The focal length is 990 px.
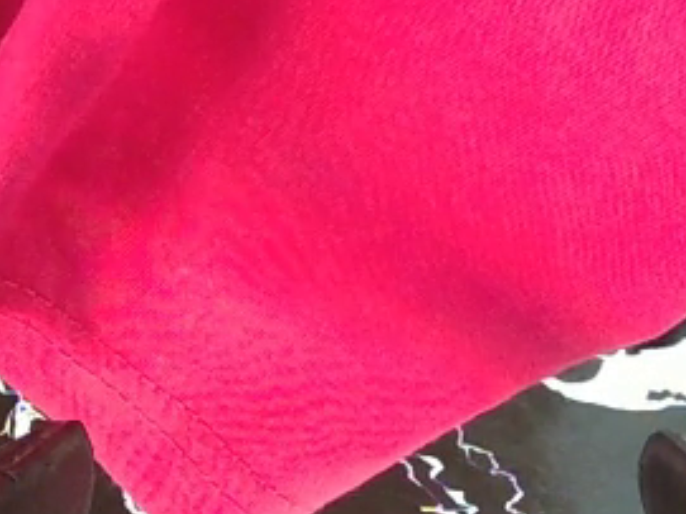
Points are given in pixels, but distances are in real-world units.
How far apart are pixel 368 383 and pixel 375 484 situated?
41 millimetres

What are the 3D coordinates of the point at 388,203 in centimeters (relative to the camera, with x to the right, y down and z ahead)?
(0.6, -0.7, 13.3)

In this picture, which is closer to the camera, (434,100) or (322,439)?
(434,100)

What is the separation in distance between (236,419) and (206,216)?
35 mm

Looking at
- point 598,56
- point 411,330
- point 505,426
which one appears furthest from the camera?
point 505,426

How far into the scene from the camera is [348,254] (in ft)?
0.457

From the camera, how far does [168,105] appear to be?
0.133m

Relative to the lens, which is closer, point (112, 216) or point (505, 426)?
point (112, 216)

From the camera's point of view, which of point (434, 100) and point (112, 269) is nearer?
point (434, 100)

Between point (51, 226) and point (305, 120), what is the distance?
43 millimetres

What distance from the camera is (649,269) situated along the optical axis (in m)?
0.129

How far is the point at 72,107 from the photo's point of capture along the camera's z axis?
121 mm

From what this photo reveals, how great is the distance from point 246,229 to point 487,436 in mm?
60

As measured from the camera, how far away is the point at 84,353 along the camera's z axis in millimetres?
157

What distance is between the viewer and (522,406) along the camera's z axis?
165 millimetres

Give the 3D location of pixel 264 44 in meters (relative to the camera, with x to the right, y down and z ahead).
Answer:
(-0.010, -0.026, 0.127)

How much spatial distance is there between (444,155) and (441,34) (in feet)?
0.050

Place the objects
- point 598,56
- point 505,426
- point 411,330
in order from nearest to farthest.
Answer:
point 598,56 < point 411,330 < point 505,426

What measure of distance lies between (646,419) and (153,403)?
81mm

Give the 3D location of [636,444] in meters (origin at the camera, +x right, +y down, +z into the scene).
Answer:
(0.050, 0.032, 0.165)

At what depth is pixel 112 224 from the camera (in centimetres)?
14.6

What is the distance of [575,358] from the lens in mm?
142

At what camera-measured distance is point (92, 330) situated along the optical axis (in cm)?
15.5
